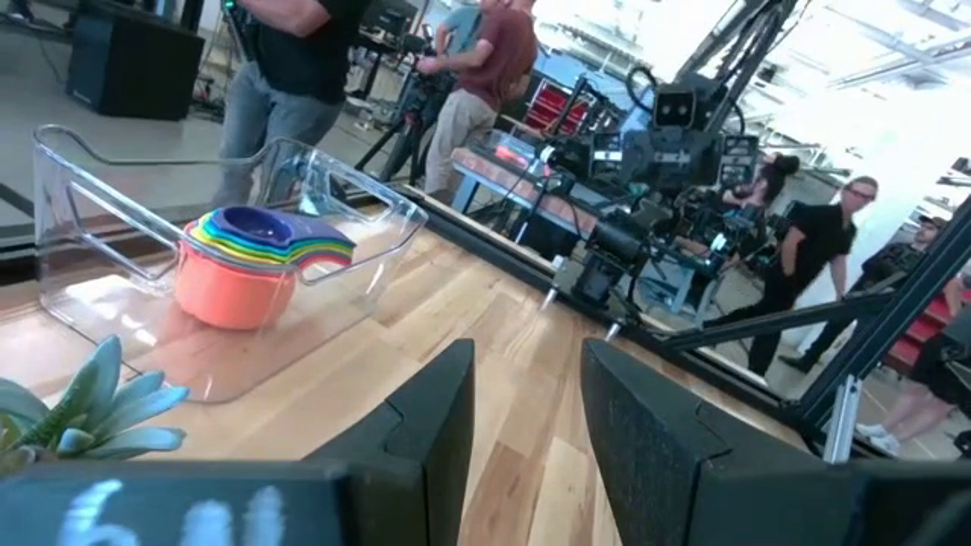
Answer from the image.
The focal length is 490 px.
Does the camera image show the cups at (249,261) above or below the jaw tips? above
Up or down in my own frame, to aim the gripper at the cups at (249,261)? down
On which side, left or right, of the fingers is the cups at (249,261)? left
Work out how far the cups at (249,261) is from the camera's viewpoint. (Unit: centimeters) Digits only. 33.6
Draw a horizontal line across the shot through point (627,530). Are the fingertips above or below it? above
